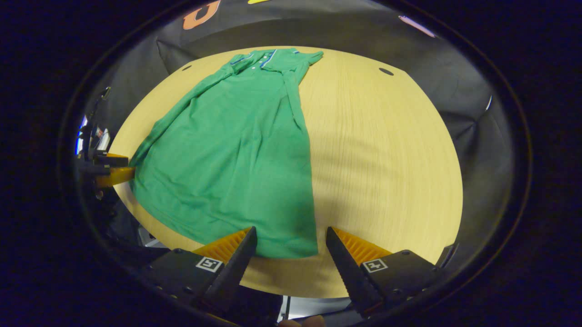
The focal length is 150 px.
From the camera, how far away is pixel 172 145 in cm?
17.6

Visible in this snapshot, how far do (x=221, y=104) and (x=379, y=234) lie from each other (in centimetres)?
31.9

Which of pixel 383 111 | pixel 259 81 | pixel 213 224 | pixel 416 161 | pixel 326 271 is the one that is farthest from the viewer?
pixel 259 81

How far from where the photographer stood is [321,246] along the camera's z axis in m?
0.13

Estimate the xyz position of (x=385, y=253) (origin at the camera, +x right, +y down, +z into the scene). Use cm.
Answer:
(7.1, 7.4, 7.4)

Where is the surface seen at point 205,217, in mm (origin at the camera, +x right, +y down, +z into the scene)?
(-103, 67, 140)

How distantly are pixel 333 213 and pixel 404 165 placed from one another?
131 mm

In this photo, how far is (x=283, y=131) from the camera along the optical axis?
18.4cm

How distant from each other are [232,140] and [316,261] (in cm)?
19.4

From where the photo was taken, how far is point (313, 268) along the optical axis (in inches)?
4.68

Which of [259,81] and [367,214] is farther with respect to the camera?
[259,81]

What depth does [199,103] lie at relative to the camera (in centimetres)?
21.6

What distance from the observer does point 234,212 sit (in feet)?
0.47

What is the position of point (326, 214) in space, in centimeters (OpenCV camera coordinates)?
(3.5, 5.6, 14.1)

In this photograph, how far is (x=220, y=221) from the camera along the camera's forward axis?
0.457 ft

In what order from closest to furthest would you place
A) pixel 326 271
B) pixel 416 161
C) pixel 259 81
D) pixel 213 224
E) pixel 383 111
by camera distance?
pixel 326 271, pixel 213 224, pixel 416 161, pixel 383 111, pixel 259 81

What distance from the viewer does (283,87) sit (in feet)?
0.75

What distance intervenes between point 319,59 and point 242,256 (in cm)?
50.1

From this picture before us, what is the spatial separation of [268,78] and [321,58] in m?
0.21

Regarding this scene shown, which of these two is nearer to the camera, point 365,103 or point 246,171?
point 246,171

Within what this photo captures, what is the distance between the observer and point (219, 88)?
23.6 centimetres

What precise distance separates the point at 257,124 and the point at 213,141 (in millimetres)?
67

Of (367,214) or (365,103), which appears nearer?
(367,214)
